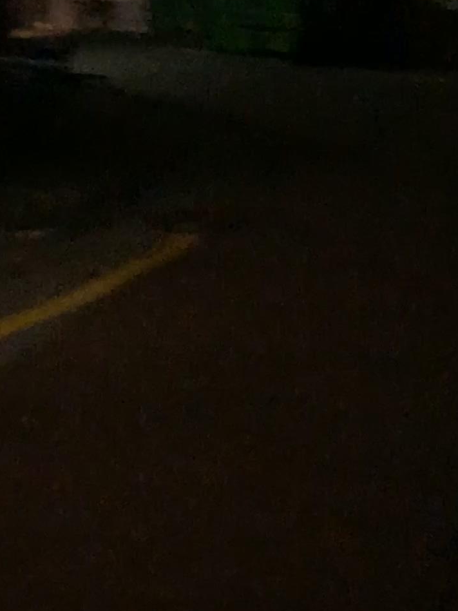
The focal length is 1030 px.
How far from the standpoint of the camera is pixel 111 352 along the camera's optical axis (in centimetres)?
434

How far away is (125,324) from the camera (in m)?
4.69

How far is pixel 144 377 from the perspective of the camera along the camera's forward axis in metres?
4.09

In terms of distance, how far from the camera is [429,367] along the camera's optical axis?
13.6 ft

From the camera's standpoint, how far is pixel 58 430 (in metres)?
3.61

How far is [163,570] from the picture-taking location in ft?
9.04

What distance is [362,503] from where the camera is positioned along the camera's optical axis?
3.11 metres

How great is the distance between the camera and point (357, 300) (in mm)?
4974

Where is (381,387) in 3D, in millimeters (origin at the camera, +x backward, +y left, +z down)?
(-3969, -590, 315)

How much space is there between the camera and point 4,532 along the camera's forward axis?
9.64 ft
